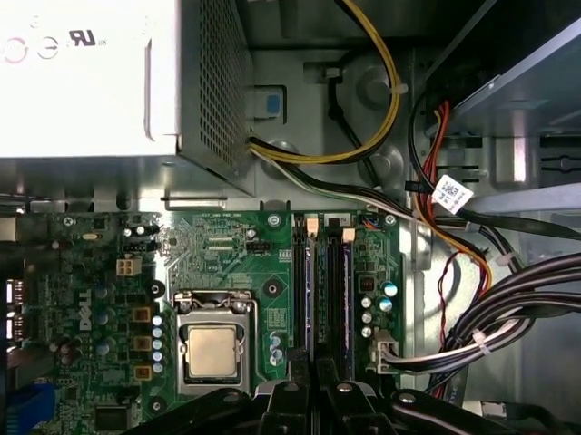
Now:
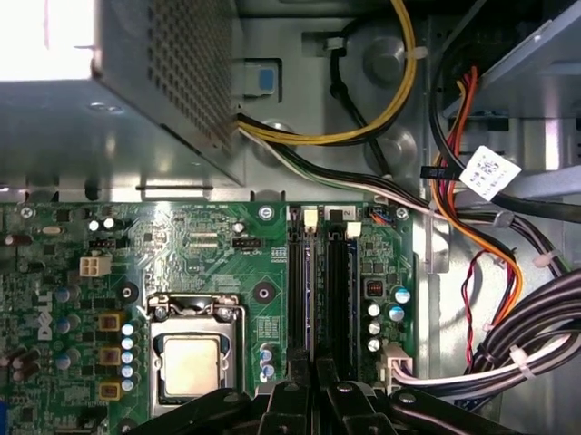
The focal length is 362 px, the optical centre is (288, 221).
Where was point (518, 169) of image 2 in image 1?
[471, 193]
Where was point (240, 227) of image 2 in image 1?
[252, 232]
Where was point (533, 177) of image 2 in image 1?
[485, 198]
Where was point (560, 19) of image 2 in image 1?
[507, 74]
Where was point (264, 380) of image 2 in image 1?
[273, 363]
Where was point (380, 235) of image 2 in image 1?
[372, 238]
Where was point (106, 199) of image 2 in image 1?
[135, 209]
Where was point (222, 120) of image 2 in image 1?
[239, 145]
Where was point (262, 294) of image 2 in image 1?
[271, 290]
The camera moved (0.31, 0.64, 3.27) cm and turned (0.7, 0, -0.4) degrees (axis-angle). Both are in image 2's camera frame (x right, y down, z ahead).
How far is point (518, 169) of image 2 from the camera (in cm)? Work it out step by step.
Match in image 1: (471, 193)
Lens distortion: small
Corrected for the turn = (471, 193) rotated by (-0.7, 0, 0.4) degrees = (471, 199)
Shift in x = 471 - 518 = -47 px
Pixels from centre = 471 - 288 = 183 px
Depth = (focal length * move right - pixels from centre * move ahead) / shift = (362 * 0.31 - 183 * 3.27) / (-47) = (112.22 - 598.41) / (-47) = -486.19 / (-47) = 10.3 cm
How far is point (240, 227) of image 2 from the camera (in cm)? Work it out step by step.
Match in image 1: (252, 232)
Lens distortion: small
Corrected for the turn = (252, 232) rotated by (-0.7, 0, 0.4) degrees = (252, 236)
Shift in x = 252 - 240 = 12 px
Pixels from centre = 252 - 288 = -36 px
Depth = (focal length * move right - pixels from centre * move ahead) / shift = (362 * 0.31 - (-36) * 3.27) / 12 = (112.22 - (-117.72)) / 12 = 229.94 / 12 = 19.2 cm
